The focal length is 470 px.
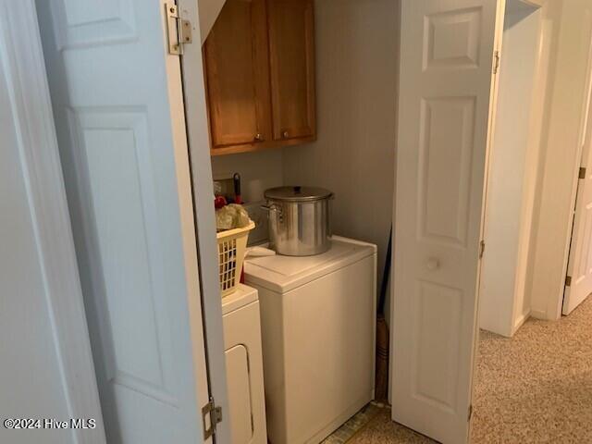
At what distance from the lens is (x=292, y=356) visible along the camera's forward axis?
1943mm

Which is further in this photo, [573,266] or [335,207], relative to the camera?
[573,266]

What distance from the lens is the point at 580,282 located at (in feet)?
11.1

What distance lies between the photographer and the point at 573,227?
315 centimetres

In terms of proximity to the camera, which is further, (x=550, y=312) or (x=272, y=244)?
(x=550, y=312)

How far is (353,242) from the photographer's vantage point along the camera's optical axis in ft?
7.59

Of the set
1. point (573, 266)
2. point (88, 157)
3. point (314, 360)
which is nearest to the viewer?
point (88, 157)

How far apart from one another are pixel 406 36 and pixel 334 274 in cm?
102

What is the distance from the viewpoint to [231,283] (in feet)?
5.81

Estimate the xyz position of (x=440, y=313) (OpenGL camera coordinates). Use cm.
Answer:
(63, -39, -202)

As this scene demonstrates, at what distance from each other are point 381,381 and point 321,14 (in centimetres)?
195

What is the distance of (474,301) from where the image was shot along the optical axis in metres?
1.90

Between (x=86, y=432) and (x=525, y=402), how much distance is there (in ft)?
7.20

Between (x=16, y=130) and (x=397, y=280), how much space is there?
5.36ft

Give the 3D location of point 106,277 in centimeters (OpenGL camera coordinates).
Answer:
(-40, -12, -99)

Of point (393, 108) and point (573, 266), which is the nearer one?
point (393, 108)

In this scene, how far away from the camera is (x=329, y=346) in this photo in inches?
83.4

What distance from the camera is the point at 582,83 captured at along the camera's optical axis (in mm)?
2773

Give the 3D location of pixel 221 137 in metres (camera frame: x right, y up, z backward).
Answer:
(-0.32, 0.37, -2.04)

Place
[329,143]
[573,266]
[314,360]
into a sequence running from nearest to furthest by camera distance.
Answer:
[314,360] < [329,143] < [573,266]

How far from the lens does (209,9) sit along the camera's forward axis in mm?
1369

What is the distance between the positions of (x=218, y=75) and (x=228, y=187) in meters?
0.62

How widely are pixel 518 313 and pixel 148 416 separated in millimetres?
2831
